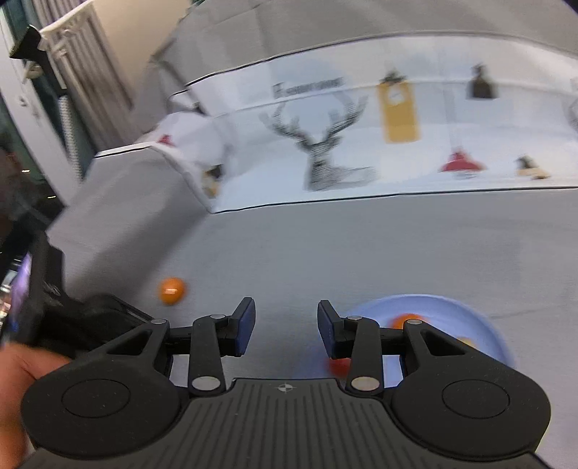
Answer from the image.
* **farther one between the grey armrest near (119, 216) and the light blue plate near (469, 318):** The grey armrest
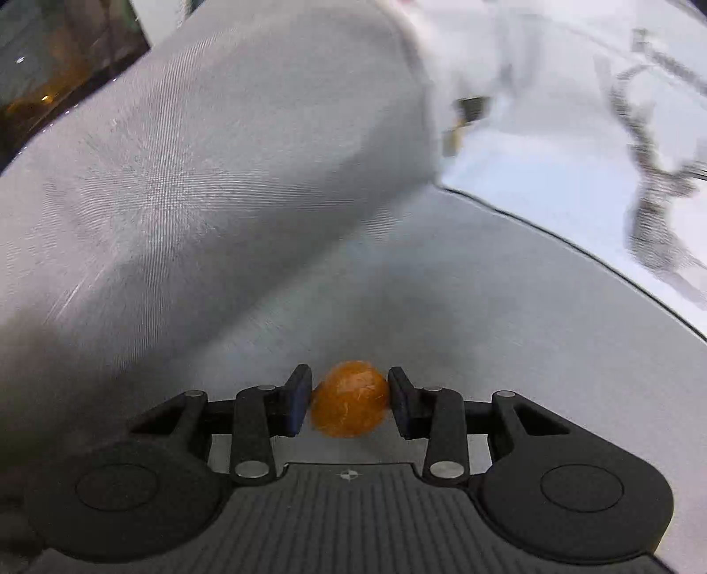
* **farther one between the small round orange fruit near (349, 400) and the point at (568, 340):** The point at (568, 340)
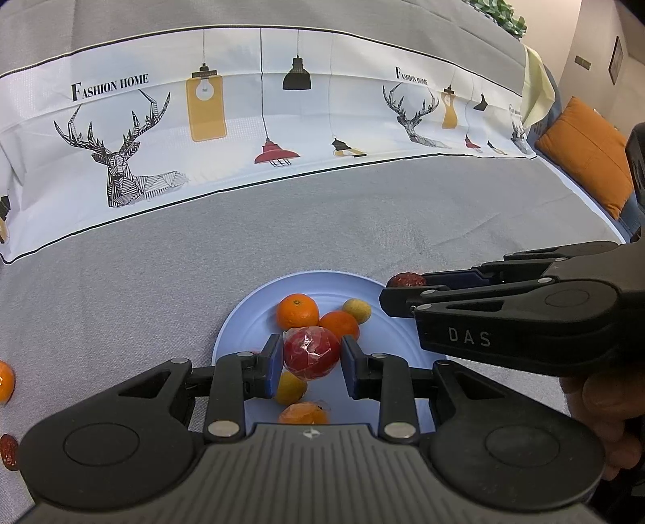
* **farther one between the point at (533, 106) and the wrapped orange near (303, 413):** The point at (533, 106)
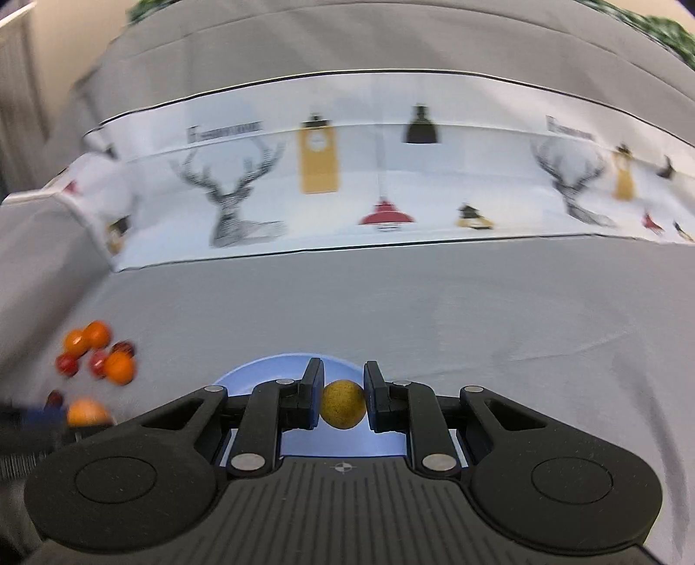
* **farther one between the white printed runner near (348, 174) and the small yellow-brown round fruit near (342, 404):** The white printed runner
